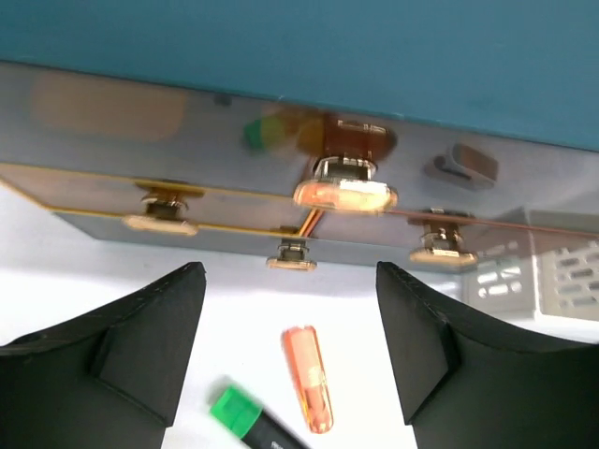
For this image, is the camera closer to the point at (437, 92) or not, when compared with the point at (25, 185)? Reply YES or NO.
YES
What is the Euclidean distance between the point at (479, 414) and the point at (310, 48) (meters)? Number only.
0.105
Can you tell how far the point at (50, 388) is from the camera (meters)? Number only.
0.061
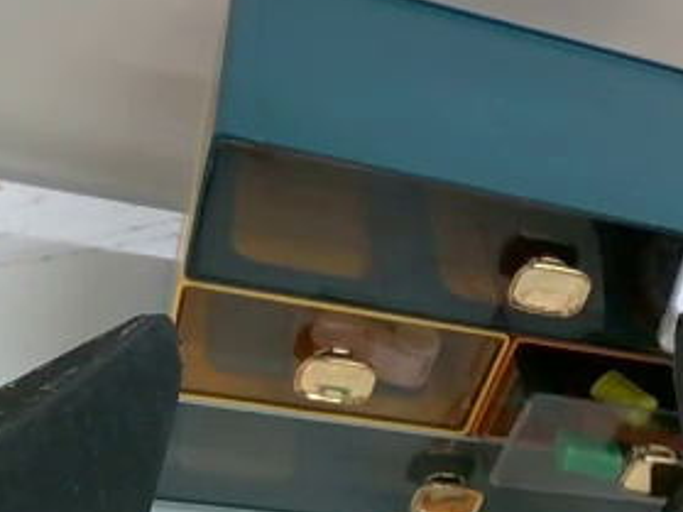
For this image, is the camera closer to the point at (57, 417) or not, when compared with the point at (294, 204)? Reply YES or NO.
YES
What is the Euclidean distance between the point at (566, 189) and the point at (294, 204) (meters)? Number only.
0.128
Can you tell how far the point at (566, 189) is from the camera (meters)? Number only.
0.446
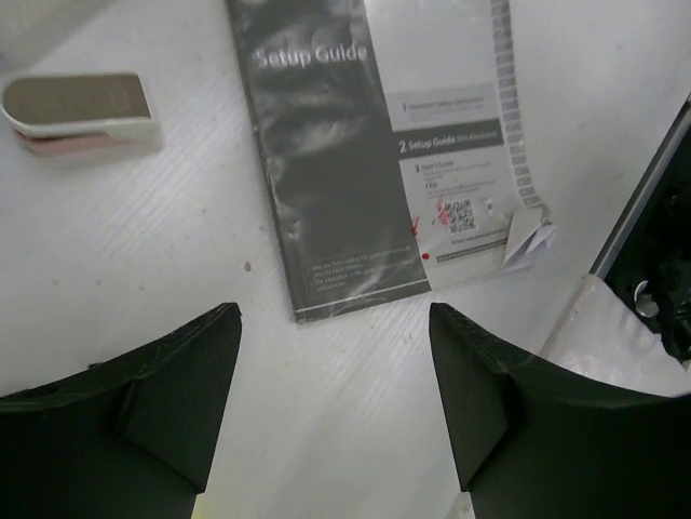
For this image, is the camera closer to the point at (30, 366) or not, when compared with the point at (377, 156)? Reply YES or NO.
YES
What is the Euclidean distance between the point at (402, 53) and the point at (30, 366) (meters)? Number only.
0.283
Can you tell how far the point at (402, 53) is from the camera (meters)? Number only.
0.280
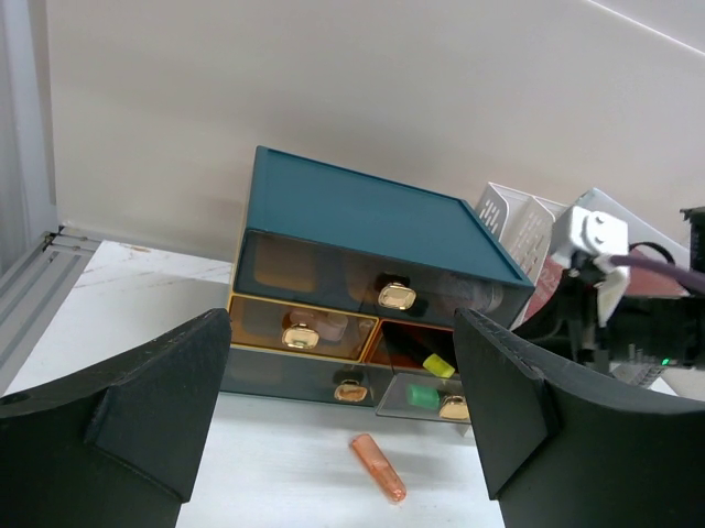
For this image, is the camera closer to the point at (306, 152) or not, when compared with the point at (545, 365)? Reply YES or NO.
NO
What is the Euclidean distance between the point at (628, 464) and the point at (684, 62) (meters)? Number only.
0.869
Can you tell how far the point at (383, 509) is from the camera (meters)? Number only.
0.460
